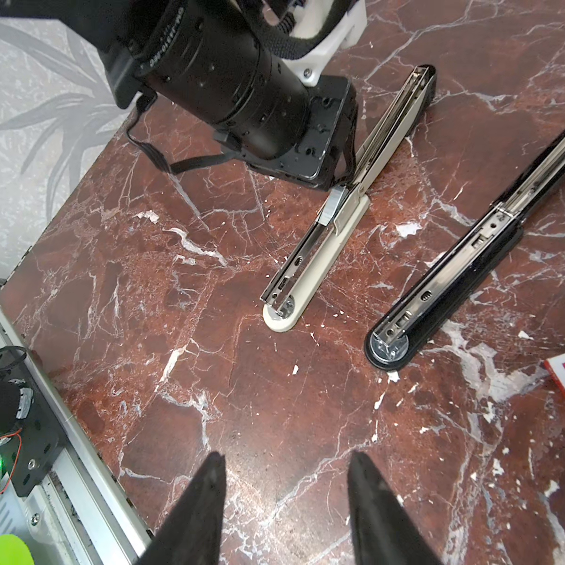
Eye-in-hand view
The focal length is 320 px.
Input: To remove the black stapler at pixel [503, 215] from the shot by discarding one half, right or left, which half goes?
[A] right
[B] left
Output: [A]
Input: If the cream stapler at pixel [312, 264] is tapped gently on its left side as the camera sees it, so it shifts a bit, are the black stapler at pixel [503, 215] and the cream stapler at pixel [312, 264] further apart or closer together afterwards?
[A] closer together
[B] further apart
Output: [A]
